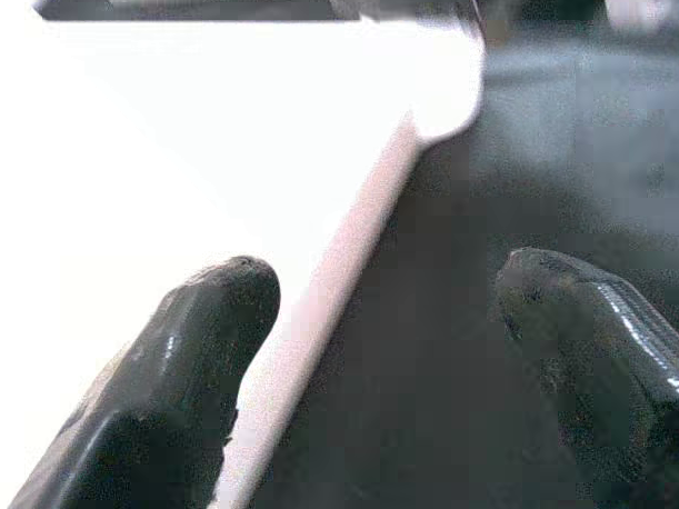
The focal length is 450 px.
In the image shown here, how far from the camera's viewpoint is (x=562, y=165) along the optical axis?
0.201 meters

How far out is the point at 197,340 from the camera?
0.067 meters

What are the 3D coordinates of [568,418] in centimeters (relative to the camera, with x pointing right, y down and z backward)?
(3.8, 2.7, -7.4)

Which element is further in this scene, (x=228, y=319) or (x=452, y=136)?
(x=452, y=136)

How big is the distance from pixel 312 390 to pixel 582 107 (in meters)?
0.187

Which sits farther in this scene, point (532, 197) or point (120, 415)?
point (532, 197)

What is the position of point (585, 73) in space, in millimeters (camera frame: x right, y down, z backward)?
(130, -96, -234)

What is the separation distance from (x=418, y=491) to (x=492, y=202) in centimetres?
12.1

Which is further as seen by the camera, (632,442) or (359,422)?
(359,422)

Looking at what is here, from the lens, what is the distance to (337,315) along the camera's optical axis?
18.3cm

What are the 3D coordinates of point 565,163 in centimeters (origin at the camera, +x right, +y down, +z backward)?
(10.2, -4.1, -20.1)

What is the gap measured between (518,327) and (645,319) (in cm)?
2.9

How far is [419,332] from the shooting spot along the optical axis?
6.73 inches

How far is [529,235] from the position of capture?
18.3 cm

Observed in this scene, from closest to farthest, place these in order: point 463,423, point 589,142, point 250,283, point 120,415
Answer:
point 120,415
point 250,283
point 463,423
point 589,142

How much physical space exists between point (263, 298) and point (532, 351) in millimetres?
54

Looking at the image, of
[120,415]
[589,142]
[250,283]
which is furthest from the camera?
[589,142]

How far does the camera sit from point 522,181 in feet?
0.660

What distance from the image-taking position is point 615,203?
181 millimetres

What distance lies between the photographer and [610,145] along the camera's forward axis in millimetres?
201

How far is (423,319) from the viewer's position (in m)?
0.174

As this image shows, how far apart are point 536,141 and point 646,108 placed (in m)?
0.053

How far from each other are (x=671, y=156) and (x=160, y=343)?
0.706 ft
